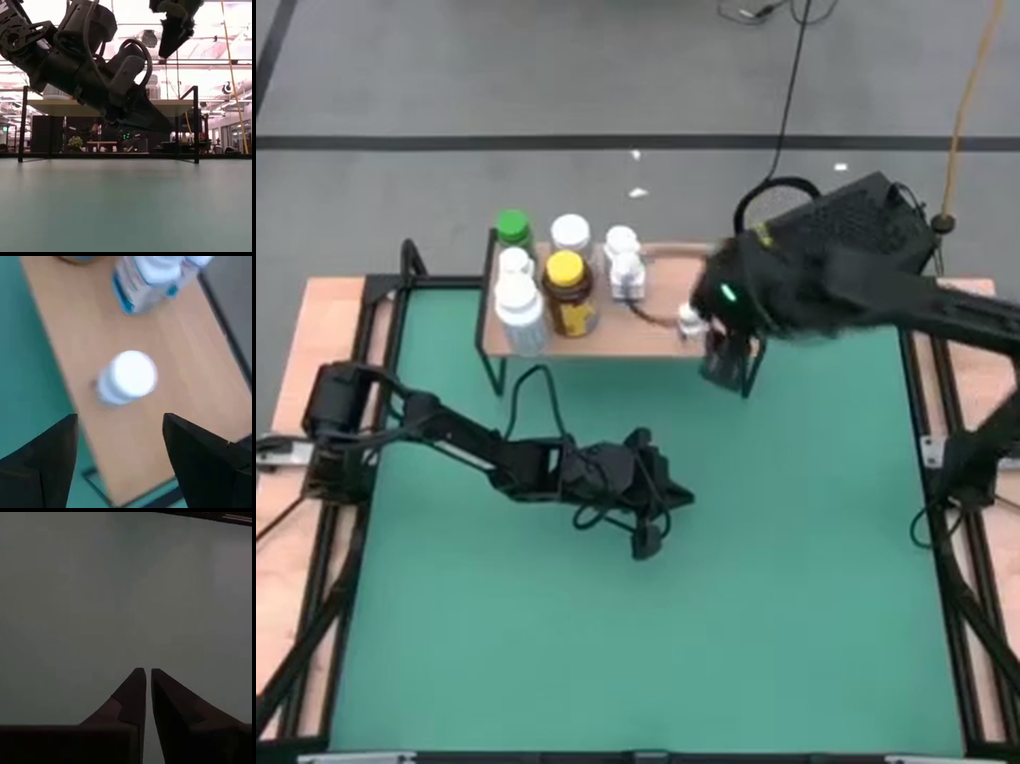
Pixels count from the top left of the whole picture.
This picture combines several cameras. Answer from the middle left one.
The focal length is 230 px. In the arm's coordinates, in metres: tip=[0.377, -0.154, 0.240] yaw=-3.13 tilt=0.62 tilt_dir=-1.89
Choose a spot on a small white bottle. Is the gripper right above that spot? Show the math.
Small white bottle: at (126, 376)
Spot straight below the gripper: (84, 427)
Gap right in the picture ≈ 0.017 m
Gap up in the picture ≈ 0.032 m
Picture right, in the arm's axes = (cos(yaw), sin(yaw)) = (cos(-3.13), sin(-3.13)) = (-1.000, -0.012)
Picture up, in the arm's axes = (-sin(yaw), cos(yaw)) = (0.012, -1.000)
Move = gap right * picture right + gap up * picture up = 0.017 * (-1.000, -0.012) + 0.032 * (0.012, -1.000) = (-0.017, -0.032) m
New position = tip + move = (0.377, -0.154) + (-0.017, -0.032) = (0.360, -0.186) m
Distance to move = sqrt((-0.017)^2 + (-0.032)^2) = 0.036 m
Lined up (within 0.02 m)? 0.036 >= 0.02, so no
